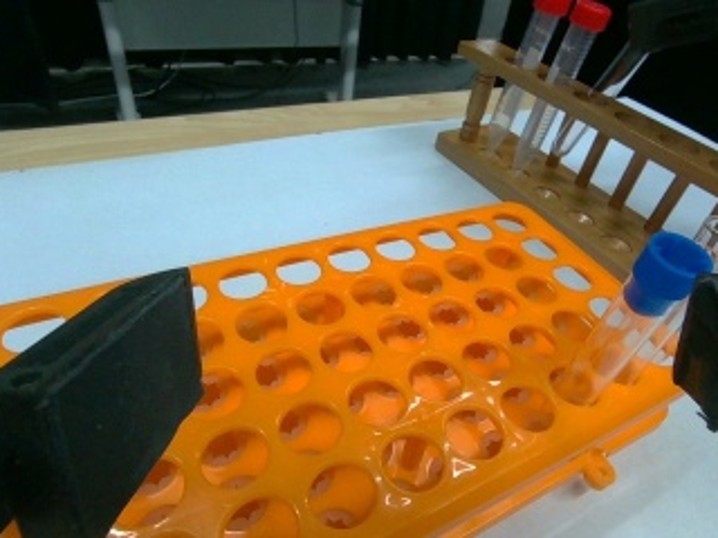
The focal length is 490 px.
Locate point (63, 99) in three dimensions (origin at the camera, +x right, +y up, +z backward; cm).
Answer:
(-99.0, 57.1, -168.9)

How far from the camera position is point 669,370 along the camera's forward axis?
17.5cm

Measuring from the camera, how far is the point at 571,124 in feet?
1.13

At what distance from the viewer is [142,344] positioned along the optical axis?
0.07 meters

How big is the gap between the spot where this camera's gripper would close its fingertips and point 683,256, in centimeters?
6.6

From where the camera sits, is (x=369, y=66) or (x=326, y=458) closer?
(x=326, y=458)

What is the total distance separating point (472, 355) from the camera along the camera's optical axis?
0.18m

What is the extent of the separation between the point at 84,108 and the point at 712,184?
1868 millimetres

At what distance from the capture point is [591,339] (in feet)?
0.49

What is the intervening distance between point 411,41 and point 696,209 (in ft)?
7.40

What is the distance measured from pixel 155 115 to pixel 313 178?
153.3 centimetres

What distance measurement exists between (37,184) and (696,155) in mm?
370

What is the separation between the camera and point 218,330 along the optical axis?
169 millimetres

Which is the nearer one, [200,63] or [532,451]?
[532,451]

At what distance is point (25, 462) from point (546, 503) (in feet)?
0.58

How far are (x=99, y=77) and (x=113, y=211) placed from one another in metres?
1.89

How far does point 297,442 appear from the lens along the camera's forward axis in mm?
144

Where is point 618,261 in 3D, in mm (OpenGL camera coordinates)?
(155, 5, -281)

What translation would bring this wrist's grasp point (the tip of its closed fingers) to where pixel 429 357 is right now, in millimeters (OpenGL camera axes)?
(7, -24, -56)

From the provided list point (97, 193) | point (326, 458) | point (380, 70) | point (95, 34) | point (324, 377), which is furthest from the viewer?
point (380, 70)

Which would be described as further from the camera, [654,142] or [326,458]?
[654,142]

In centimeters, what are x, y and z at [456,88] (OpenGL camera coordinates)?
(46.0, 84.5, -224.7)

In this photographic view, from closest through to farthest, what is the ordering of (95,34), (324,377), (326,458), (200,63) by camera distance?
1. (326,458)
2. (324,377)
3. (95,34)
4. (200,63)

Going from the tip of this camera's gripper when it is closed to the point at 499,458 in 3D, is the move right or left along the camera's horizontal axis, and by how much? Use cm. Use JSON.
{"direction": "right", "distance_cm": 2.4}

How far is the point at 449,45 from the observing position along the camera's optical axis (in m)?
2.48

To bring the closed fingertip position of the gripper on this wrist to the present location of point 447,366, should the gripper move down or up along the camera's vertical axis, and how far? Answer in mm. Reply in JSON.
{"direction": "down", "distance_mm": 27}

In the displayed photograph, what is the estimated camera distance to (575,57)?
0.29 meters
